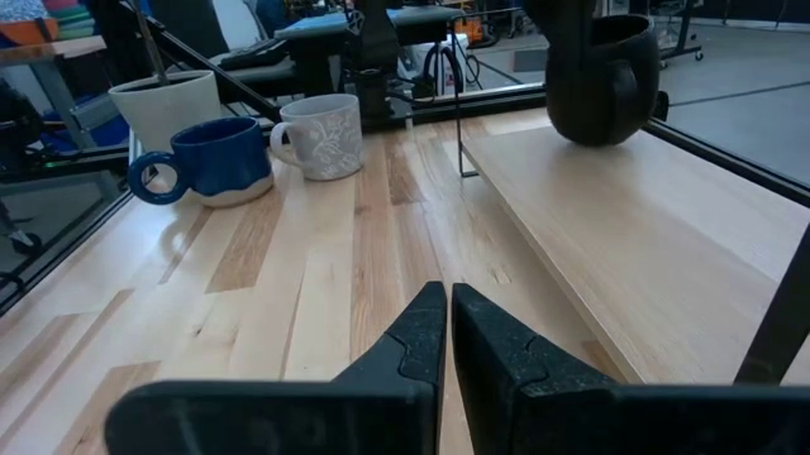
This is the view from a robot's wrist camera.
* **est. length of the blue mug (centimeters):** 16.9
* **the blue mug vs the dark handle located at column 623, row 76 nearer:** dark handle
